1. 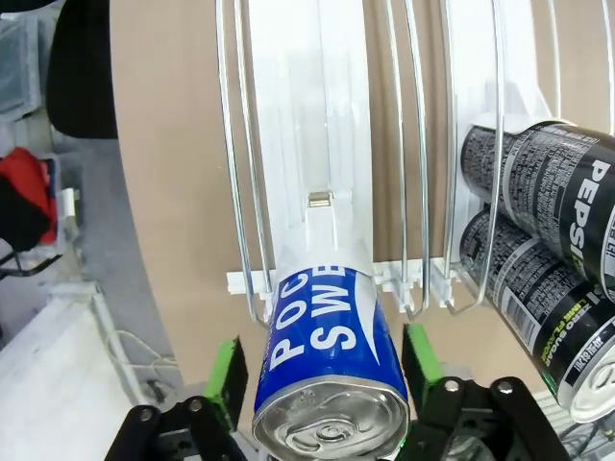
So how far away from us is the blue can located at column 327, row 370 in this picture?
3.8 inches
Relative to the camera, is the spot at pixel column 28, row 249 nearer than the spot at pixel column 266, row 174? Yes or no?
no
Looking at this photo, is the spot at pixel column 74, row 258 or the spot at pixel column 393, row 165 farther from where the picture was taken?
the spot at pixel column 74, row 258
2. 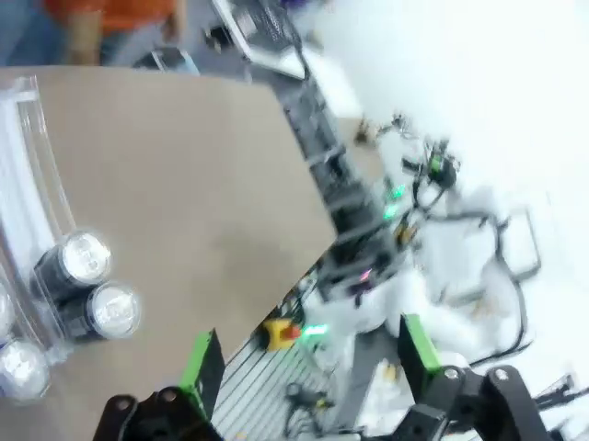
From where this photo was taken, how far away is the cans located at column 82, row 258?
10.2 inches
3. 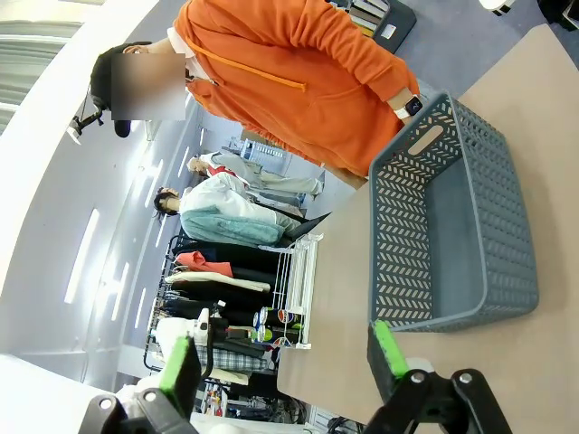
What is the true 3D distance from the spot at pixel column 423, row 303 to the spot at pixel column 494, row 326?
5.0 inches
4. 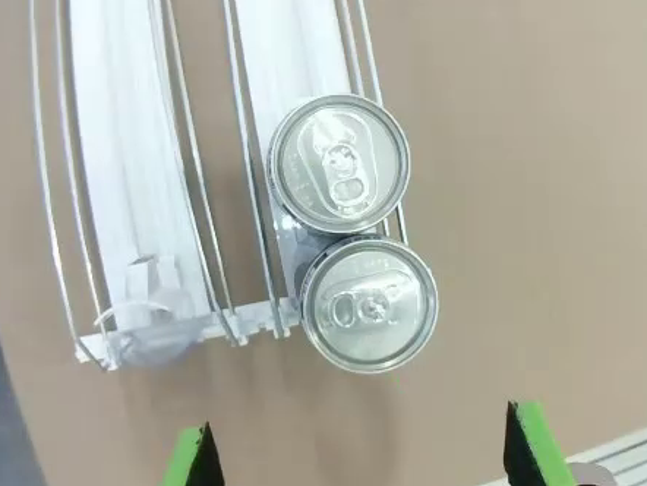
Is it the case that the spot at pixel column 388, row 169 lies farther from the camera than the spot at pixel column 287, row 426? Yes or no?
no
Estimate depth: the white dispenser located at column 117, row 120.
12.9 inches
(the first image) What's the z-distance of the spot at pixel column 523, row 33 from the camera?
6.5 inches
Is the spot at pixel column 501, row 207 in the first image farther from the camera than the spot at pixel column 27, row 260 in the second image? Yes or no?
no
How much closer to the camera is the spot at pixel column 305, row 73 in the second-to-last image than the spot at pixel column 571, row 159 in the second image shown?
92.5 inches
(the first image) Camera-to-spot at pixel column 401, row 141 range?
7.8 inches
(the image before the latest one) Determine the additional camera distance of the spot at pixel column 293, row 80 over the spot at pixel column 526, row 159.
11.3 inches
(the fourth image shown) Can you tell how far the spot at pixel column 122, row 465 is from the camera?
13.6 inches
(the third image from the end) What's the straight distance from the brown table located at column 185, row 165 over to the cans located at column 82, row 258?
15.9 inches
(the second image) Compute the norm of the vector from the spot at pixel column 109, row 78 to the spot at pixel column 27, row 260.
14.9 inches
